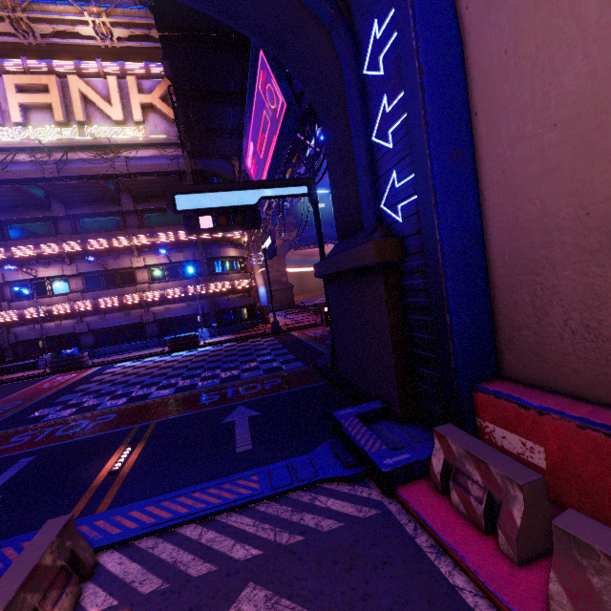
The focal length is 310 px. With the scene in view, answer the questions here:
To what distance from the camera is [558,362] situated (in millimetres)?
4254

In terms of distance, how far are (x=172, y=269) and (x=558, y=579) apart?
28653 mm

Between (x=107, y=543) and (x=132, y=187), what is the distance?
979 inches

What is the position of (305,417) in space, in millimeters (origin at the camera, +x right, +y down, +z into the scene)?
(-13, 2969, 8086)

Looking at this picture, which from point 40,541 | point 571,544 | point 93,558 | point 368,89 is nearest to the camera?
point 571,544

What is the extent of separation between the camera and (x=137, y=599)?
3691mm

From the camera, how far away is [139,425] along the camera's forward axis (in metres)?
9.30

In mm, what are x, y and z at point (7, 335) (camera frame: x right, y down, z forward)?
(-22934, 2312, 23484)

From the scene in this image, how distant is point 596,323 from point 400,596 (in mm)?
3891

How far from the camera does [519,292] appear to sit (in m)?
4.62

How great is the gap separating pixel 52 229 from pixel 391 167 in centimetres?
2909

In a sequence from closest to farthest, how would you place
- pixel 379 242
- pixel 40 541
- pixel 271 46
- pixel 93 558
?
pixel 40 541 < pixel 93 558 < pixel 379 242 < pixel 271 46

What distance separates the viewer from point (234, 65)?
1653 cm

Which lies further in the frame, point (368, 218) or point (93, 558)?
point (368, 218)

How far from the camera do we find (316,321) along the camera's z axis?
1013 inches

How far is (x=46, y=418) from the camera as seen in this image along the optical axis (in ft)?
37.2

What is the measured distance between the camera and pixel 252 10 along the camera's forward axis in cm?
810

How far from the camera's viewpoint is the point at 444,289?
4898 millimetres

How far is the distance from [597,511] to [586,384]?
4.76ft

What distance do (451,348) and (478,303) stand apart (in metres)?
0.90

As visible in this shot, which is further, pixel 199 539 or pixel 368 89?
pixel 368 89

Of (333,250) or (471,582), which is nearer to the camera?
(471,582)

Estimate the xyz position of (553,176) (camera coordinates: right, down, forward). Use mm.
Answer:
(3196, -1669, 3941)
